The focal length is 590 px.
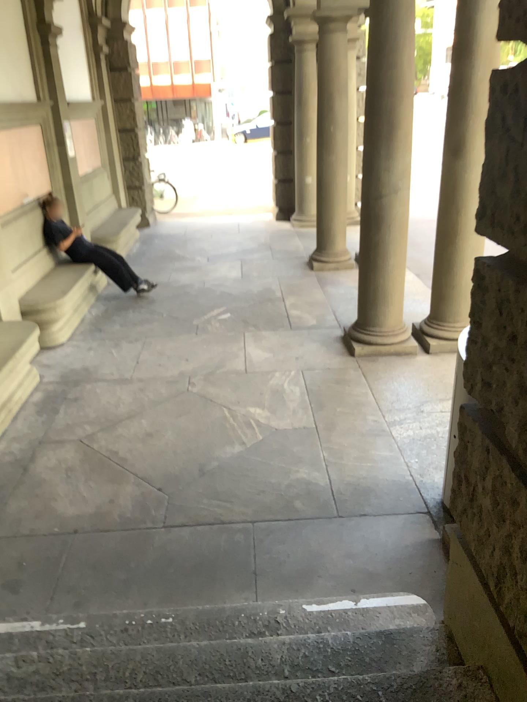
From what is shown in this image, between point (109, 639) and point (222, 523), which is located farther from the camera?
point (222, 523)

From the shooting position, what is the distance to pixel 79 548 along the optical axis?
315 cm

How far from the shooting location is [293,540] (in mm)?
3131

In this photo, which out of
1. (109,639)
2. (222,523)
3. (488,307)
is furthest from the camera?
(222,523)

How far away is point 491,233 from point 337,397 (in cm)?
303

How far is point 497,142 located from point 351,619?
1889 mm

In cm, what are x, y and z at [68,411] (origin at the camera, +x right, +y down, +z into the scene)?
(-150, 53, 454)

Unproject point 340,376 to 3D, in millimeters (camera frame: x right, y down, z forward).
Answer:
(652, 271, 4906)

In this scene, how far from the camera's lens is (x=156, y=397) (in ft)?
15.4

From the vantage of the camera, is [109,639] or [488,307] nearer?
[488,307]

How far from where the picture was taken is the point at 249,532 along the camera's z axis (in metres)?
3.21

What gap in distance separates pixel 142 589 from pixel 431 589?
1371mm

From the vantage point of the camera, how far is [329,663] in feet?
6.84

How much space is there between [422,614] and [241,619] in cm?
76

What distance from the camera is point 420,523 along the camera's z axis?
10.5 ft

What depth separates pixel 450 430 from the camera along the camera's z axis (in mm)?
3279

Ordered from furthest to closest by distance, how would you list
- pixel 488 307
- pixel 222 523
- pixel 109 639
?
pixel 222 523 → pixel 109 639 → pixel 488 307

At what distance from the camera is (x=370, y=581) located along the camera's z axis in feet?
9.26

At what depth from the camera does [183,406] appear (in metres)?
4.55

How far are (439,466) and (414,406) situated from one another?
31.0 inches

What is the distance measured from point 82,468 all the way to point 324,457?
5.18 feet

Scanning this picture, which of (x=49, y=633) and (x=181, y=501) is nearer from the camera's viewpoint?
(x=49, y=633)

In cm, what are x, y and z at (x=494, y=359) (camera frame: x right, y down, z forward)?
(68, 5, 173)
